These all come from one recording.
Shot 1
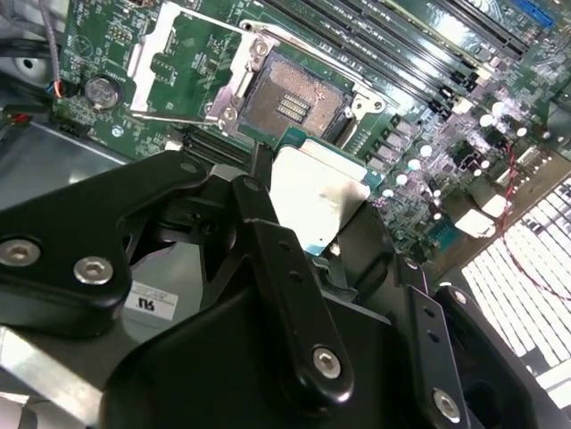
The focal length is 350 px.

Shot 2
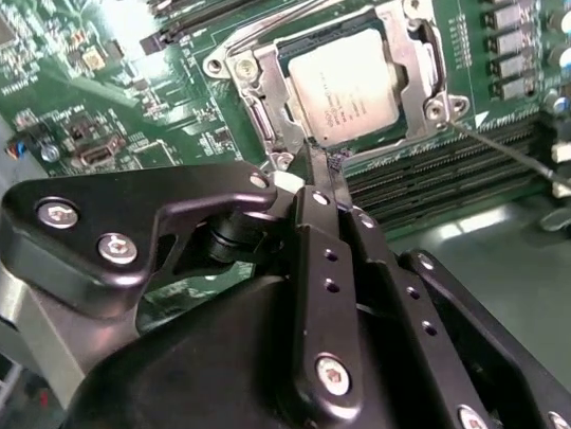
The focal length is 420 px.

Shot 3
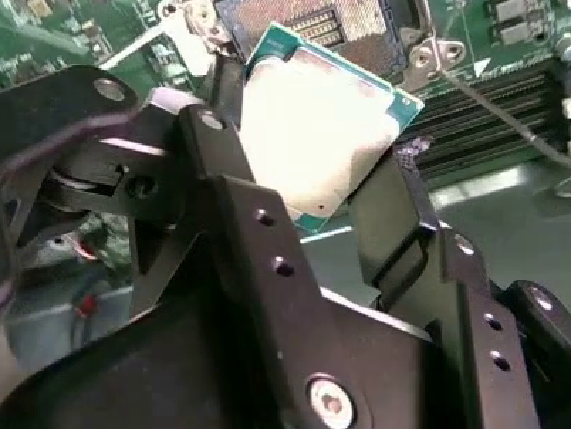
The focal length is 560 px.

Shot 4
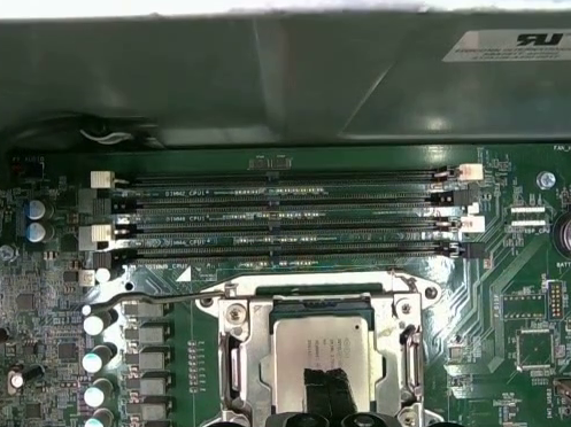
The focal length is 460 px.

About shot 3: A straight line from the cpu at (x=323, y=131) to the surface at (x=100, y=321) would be 18.6 cm long.
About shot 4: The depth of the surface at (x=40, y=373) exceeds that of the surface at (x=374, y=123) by 3.1 cm.
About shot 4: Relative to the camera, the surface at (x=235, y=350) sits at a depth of 18.6 cm.
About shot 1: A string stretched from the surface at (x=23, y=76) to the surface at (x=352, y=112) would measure 22.8 cm.
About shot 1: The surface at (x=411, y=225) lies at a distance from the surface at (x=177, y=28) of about 21.9 cm.
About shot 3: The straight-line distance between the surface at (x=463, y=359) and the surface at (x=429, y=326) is 1.7 cm.
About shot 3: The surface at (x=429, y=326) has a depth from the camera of 10.2 cm.
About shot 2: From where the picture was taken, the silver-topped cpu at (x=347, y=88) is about 17.1 cm away.
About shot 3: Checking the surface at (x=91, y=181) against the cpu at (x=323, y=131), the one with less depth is the surface at (x=91, y=181).
